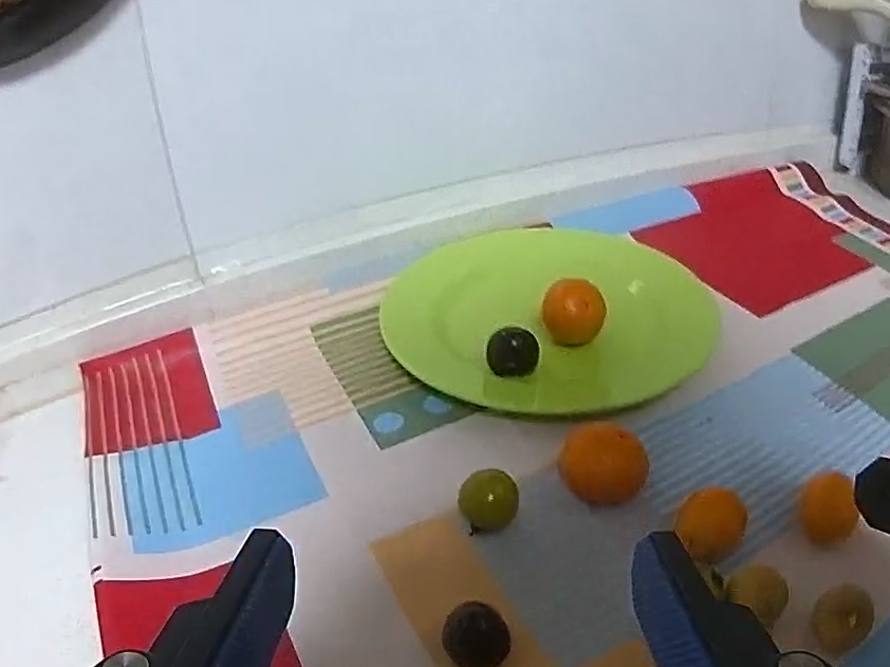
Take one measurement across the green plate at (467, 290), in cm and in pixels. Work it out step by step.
Real size ≈ 21.5 cm
Edges: (379, 321), (719, 321)
Apparent size = 719 − 379 = 340 px
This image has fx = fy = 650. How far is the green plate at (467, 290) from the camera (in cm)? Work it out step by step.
Depth = focal length × real size / apparent size = 650 × 21.5 / 340 = 41.1 cm
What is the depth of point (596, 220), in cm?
52.5
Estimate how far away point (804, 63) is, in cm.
58.1
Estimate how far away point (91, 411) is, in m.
0.358
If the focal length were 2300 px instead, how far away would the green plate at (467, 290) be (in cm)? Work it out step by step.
Depth = focal length × real size / apparent size = 2300 × 21.5 / 340 = 145.4 cm
